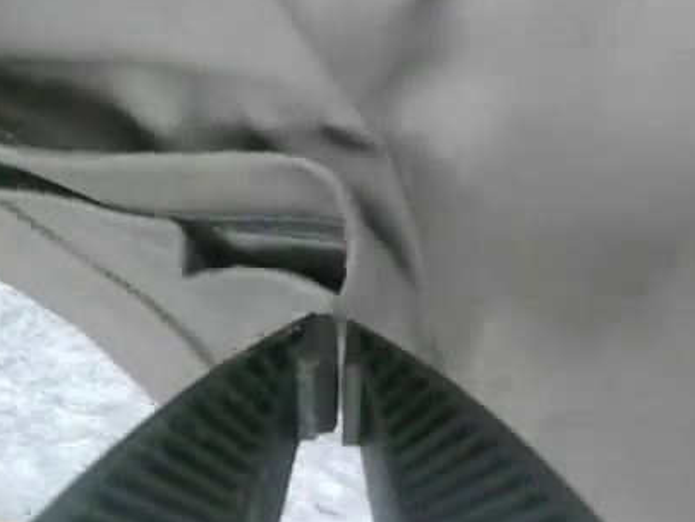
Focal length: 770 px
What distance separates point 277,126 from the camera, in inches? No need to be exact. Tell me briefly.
From the lens, point 277,126 is about 5 inches away.
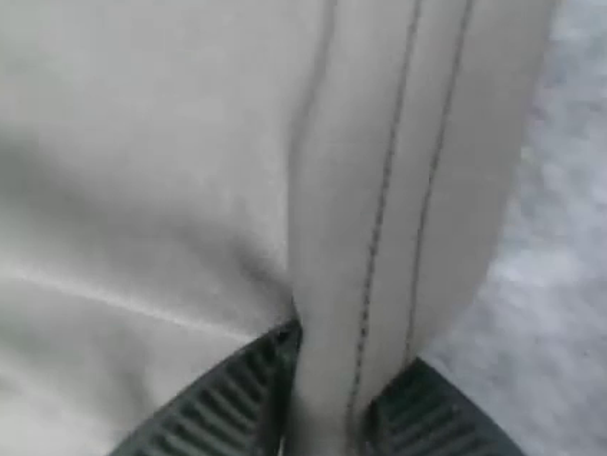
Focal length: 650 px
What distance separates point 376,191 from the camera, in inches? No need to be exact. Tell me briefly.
From the lens, point 376,191 is about 5 inches away.
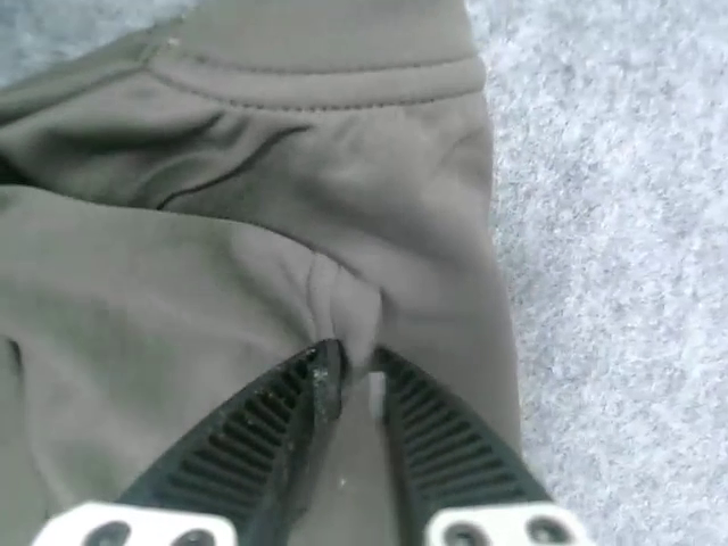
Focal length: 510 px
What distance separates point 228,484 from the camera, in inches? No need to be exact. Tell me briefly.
From the lens, point 228,484 is about 3 inches away.
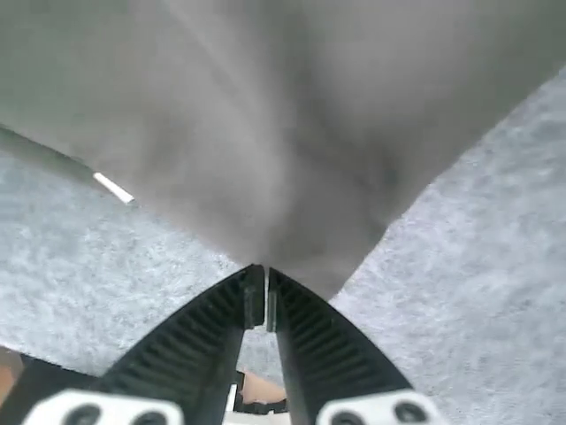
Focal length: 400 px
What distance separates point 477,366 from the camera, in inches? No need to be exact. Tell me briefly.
From the lens, point 477,366 is about 9 inches away.
